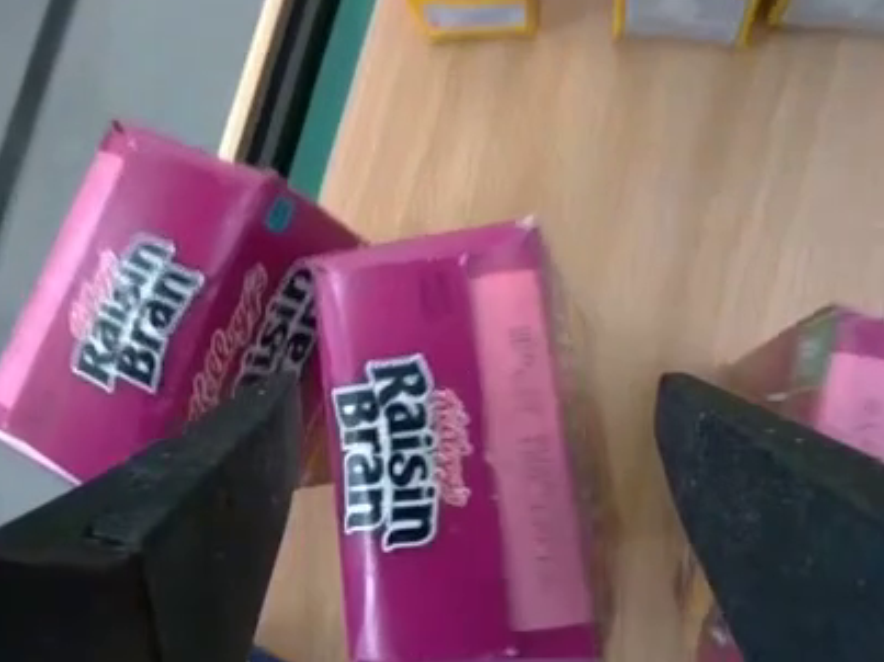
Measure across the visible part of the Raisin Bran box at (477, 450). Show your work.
True span ~ 3.8 cm
Edge pixels: (332, 465), (566, 441)
Apparent span = sqrt((566 - 332)**2 + (465 - 441)**2) = 235 px
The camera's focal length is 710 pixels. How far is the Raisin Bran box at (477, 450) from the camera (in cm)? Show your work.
Depth = focal length * true span / apparent span = 710 * 3.8 / 235 = 11.5 cm
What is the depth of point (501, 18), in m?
0.243
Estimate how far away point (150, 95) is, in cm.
140.3
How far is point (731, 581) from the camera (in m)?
0.086
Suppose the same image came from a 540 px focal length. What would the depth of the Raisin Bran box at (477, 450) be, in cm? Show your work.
Depth = focal length * true span / apparent span = 540 * 3.8 / 235 = 8.7 cm
